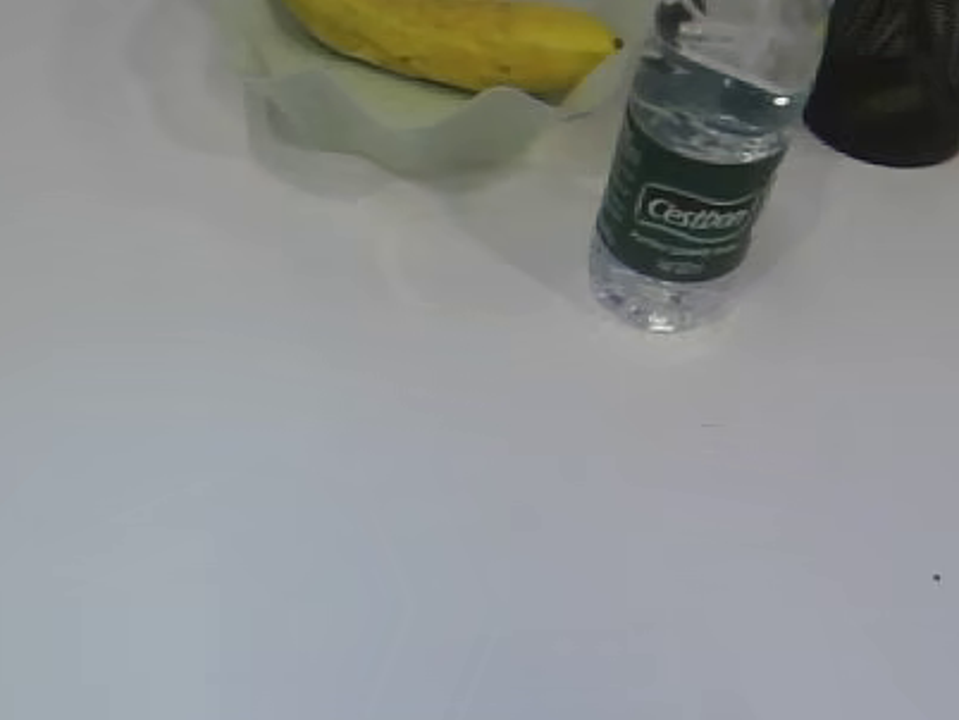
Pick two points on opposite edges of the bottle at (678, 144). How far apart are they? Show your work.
Real span ~ 5.4 cm
Edges: (623, 126), (770, 174)
Apparent span = sqrt((770 - 623)**2 + (174 - 126)**2) = 155 px
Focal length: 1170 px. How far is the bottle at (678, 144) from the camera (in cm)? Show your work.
Depth = focal length * real span / apparent span = 1170 * 5.4 / 155 = 40.8 cm
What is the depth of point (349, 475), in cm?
42.4
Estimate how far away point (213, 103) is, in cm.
55.4
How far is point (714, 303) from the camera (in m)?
0.47
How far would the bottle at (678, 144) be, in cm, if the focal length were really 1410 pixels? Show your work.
Depth = focal length * real span / apparent span = 1410 * 5.4 / 155 = 49.1 cm
